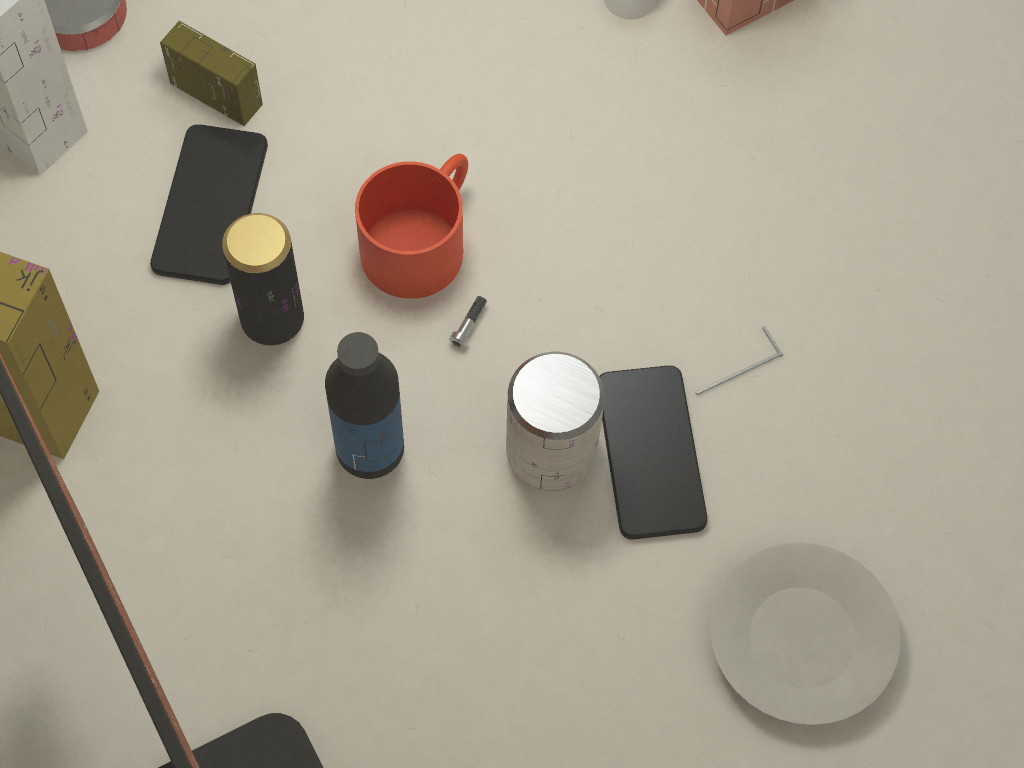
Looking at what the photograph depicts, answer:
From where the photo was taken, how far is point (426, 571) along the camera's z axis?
1539 millimetres

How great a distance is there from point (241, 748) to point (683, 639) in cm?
34.8

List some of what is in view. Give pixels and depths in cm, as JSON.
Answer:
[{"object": "bolt", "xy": [468, 323], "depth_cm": 162.0}, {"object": "can", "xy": [264, 278], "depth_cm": 151.4}]

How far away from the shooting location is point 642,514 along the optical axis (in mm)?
1554

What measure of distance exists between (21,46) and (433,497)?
0.484 meters

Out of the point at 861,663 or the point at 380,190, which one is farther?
the point at 380,190

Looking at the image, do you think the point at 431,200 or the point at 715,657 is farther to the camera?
the point at 431,200

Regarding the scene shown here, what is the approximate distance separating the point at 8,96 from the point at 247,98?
0.209 metres

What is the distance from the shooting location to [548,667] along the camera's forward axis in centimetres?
150.7

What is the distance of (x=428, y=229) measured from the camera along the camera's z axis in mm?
1667

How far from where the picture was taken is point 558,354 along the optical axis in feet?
4.921

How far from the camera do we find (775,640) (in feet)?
4.970

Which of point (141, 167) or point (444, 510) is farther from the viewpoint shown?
point (141, 167)

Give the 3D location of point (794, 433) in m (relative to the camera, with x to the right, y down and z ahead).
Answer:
(0.230, 0.040, 1.595)

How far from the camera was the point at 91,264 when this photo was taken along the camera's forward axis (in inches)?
65.05

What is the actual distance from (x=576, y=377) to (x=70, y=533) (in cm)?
52.7

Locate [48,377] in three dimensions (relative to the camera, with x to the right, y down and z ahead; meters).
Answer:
(-0.351, -0.005, 1.483)

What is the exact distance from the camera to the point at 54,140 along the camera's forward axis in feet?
5.486
